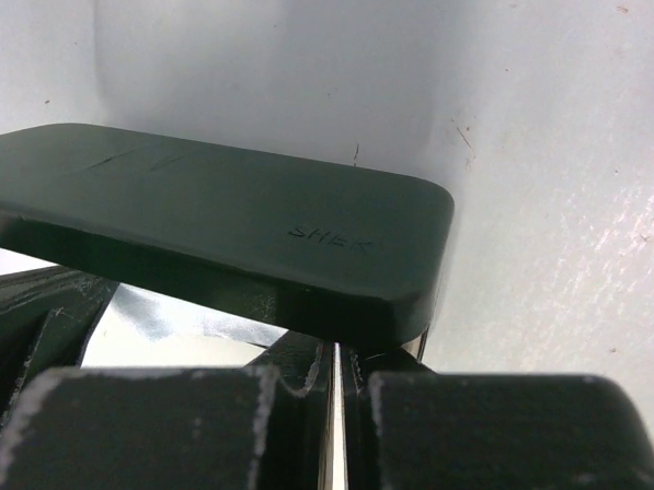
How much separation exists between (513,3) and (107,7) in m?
0.15

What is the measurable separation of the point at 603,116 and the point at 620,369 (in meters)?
0.09

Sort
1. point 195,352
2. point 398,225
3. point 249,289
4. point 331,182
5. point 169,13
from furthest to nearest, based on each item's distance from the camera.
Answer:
point 195,352 > point 169,13 > point 331,182 > point 398,225 > point 249,289

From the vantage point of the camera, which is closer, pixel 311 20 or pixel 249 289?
pixel 249 289

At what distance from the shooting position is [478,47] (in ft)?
0.44

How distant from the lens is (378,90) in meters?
0.15

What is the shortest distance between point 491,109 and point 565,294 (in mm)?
70

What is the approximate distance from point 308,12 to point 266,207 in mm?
75

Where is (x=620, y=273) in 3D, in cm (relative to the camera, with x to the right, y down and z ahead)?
(9.8, 1.0, 13.9)

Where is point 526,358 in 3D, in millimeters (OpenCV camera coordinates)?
(76, 43, 160)

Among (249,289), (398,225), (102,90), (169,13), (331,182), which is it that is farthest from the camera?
(102,90)

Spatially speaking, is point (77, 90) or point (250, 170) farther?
point (77, 90)

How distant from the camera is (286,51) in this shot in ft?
0.51

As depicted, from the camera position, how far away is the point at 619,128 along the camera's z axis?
0.13 meters

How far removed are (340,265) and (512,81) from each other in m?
0.09

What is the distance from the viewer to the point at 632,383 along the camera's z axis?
149mm

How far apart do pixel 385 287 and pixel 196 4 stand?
136mm

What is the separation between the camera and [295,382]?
72 mm

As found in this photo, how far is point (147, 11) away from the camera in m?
0.17

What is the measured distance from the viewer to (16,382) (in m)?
0.14

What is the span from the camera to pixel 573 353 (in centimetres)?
15.3

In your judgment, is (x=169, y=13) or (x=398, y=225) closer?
(x=398, y=225)

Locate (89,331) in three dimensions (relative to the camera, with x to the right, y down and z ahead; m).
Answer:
(-0.093, 0.034, 0.169)
